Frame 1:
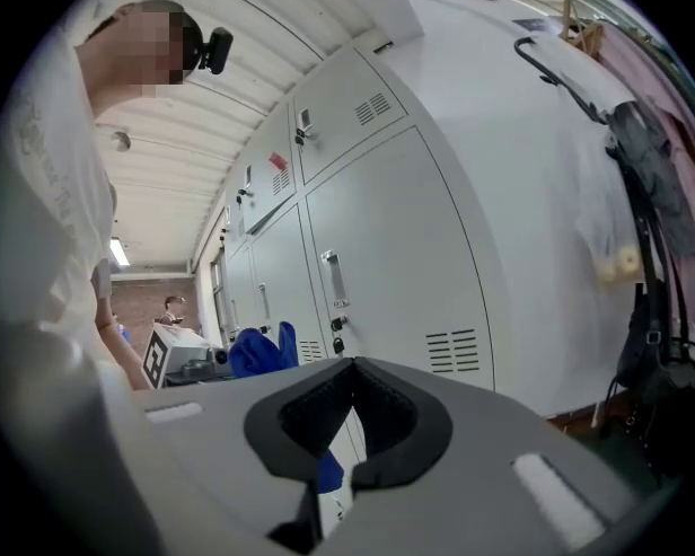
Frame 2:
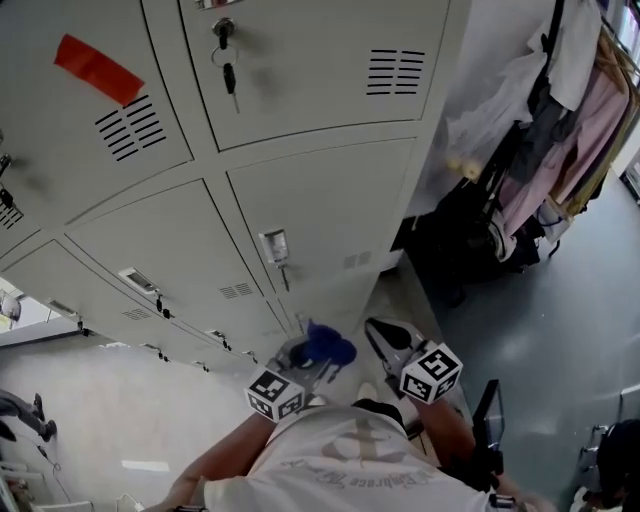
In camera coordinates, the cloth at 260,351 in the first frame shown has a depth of 13.4 cm.
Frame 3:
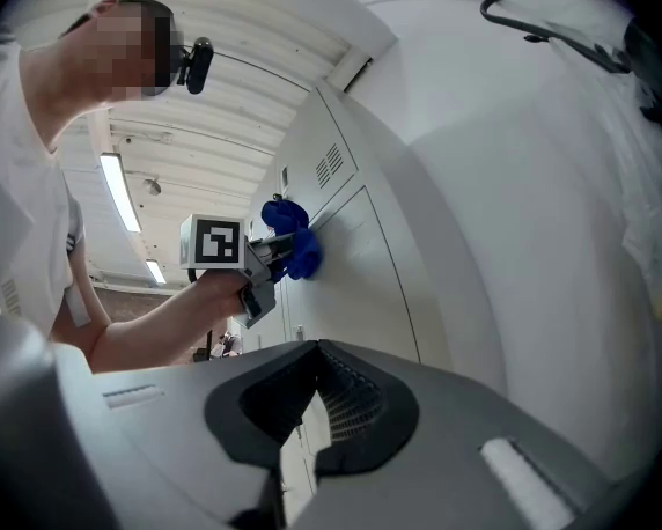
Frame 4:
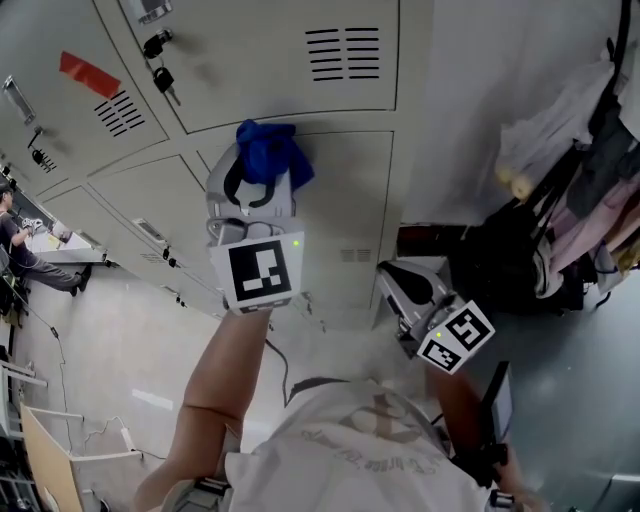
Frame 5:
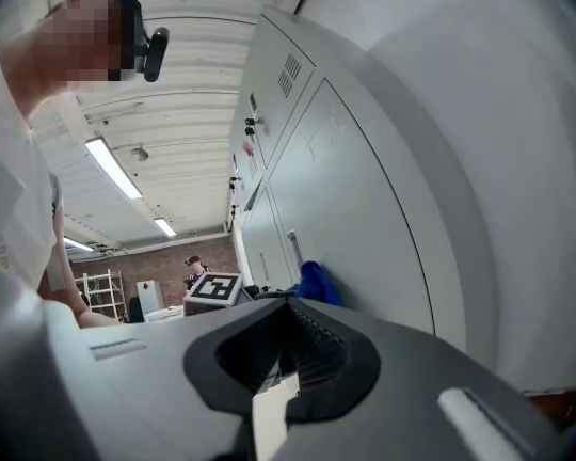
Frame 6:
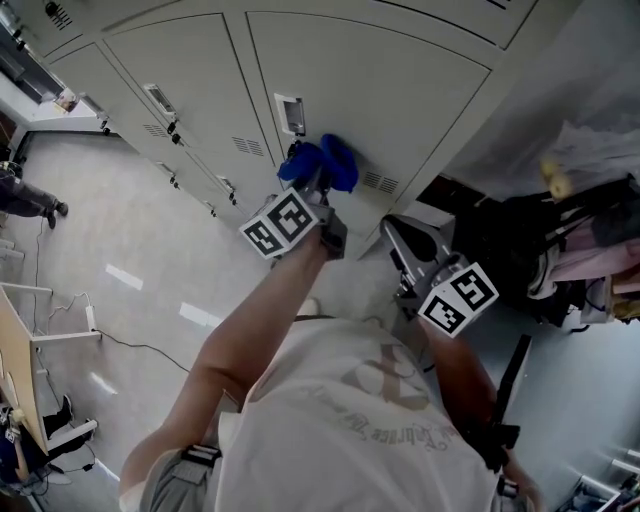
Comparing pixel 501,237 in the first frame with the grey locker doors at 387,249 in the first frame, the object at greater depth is the grey locker doors at 387,249 in the first frame.
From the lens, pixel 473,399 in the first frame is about 5.1 cm away.
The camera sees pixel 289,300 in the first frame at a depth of 41.1 cm.
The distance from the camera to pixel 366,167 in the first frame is 26.8 cm.
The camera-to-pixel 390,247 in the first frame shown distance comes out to 25.0 cm.
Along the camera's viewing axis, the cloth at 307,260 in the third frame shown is 28.0 cm out.
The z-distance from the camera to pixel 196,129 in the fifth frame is 158.7 cm.
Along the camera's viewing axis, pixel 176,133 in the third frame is 98.5 cm out.
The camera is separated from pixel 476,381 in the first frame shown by 17.8 cm.
